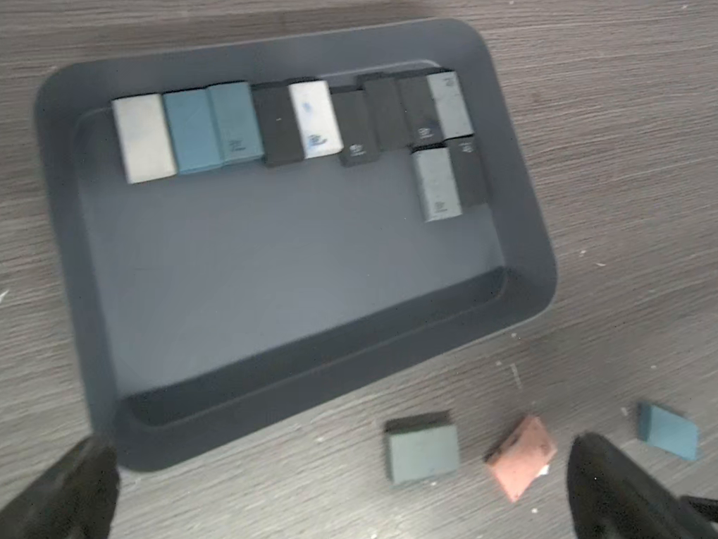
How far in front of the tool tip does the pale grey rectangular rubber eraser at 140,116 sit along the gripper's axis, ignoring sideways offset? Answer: That'd be 193 mm.
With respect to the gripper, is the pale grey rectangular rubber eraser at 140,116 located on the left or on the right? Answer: Left for the pale grey rectangular rubber eraser at 140,116.
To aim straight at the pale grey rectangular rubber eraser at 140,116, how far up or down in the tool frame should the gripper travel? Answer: You need 8 mm up.
